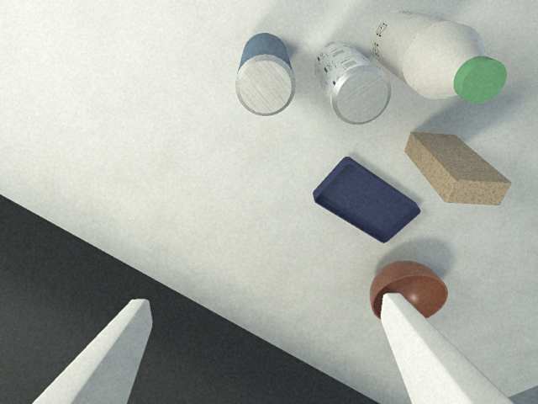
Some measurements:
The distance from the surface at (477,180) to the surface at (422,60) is 15.4 cm.
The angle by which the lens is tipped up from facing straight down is 34°.
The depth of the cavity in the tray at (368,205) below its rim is 1.6 cm.
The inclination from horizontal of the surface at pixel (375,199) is 0°.
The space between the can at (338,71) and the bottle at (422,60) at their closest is 1.6 cm.
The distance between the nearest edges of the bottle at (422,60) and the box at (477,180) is 9.3 cm.
